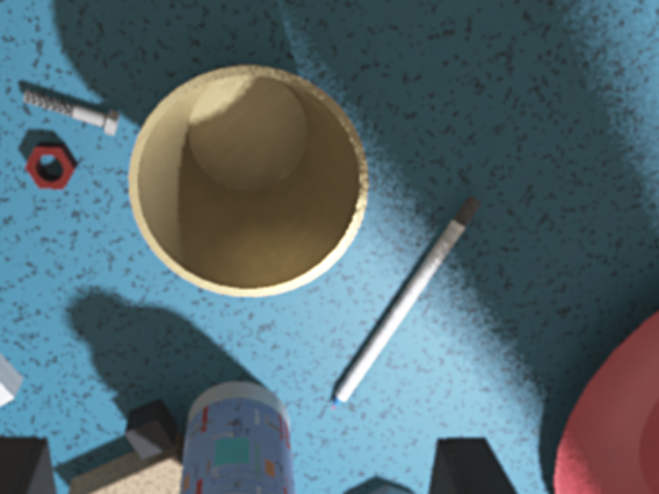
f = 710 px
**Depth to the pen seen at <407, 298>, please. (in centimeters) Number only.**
36.3

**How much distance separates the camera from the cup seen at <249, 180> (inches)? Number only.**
13.1

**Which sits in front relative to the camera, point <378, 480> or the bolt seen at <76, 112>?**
bolt seen at <76, 112>

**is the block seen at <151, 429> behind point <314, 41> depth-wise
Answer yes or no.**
Yes

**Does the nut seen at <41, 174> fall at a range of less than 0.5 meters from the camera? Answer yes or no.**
Yes

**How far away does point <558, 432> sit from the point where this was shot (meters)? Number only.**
0.416

